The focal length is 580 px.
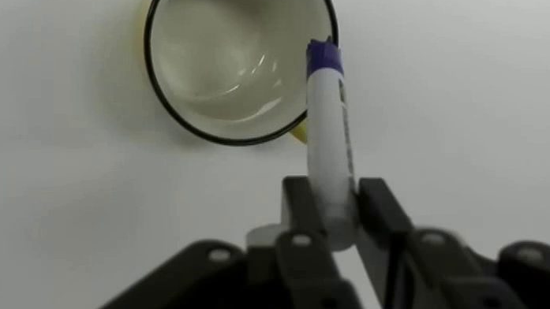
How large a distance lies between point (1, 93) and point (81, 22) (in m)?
0.060

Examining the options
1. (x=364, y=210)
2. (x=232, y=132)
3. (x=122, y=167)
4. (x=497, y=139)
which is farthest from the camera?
(x=497, y=139)

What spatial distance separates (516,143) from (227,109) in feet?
0.780

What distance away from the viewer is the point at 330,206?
6.61 inches

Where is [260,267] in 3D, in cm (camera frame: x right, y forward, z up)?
(-0.3, 12.6, -2.5)

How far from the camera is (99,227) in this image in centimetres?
35.5

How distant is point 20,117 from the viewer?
0.324 metres

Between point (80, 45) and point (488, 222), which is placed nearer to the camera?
point (80, 45)

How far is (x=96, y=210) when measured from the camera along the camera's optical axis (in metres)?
0.352

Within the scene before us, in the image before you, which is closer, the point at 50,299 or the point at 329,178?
the point at 329,178

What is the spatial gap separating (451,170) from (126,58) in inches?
9.78

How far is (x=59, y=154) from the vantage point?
0.337 m

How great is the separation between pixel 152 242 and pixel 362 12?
0.203 m

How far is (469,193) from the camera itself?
1.467 feet

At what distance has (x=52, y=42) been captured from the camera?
32.1cm

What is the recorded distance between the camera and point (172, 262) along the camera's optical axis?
0.117 meters

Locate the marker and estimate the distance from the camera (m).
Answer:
[330, 123], 0.195 m

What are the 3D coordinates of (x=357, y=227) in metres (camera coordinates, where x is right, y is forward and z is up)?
(0.023, 0.166, -0.021)
